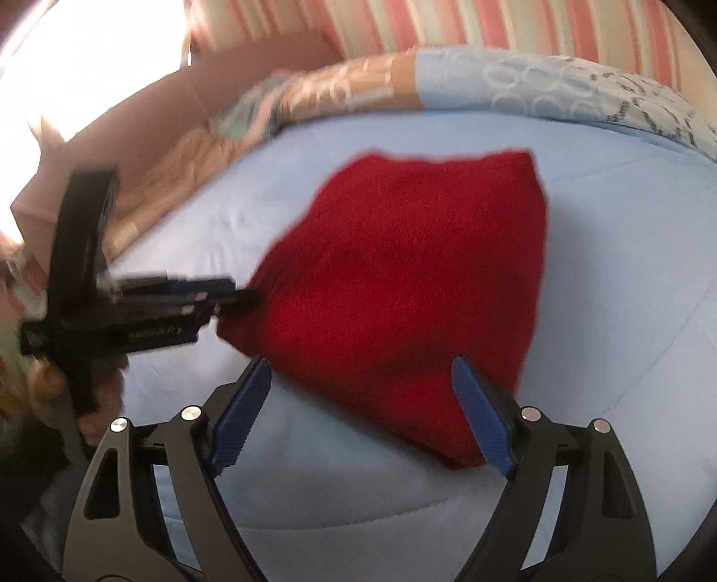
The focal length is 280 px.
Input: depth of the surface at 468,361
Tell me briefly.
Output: Around 10.3 cm.
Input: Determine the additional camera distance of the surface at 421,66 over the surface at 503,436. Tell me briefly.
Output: Something like 49.3 cm.
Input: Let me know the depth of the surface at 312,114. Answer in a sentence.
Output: I'd say 83.5 cm.
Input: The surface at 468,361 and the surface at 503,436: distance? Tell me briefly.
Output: Roughly 4.1 cm in a straight line.
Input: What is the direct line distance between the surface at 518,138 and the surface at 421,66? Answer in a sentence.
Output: It's about 38.1 cm.
